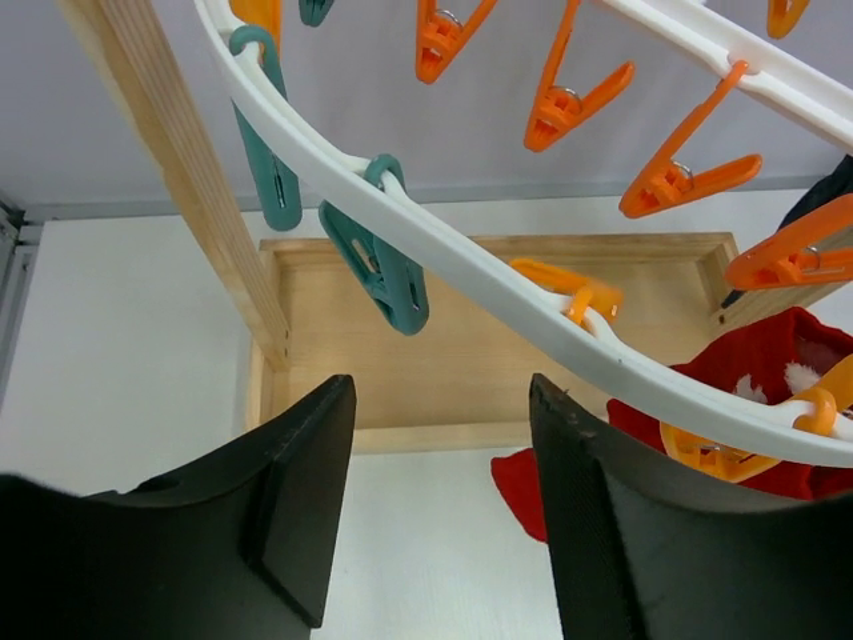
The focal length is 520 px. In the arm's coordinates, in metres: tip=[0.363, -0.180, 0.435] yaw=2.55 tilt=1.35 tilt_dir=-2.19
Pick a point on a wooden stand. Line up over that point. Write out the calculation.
Wooden stand: pixel (187, 174)
Spot straight below the gripper: (402, 530)
Offset right in the picture ≈ -0.128 m
Offset up in the picture ≈ 0.145 m
Picture right, in the arm's axes = (cos(yaw), sin(yaw)) = (cos(2.55), sin(2.55)) = (-0.830, 0.558)
Picture up, in the arm's axes = (-sin(yaw), cos(yaw)) = (-0.558, -0.830)
Move = offset right × picture right + offset up × picture up = -0.128 × (-0.830, 0.558) + 0.145 × (-0.558, -0.830) = (0.025, -0.192) m
Target = tip + move = (0.363, -0.180) + (0.025, -0.192) = (0.388, -0.372) m
Distance to move = √(0.025² + (-0.192)²) = 0.194 m
Lined up before the move (within 0.02 m)? 0.194 ≥ 0.02, so no
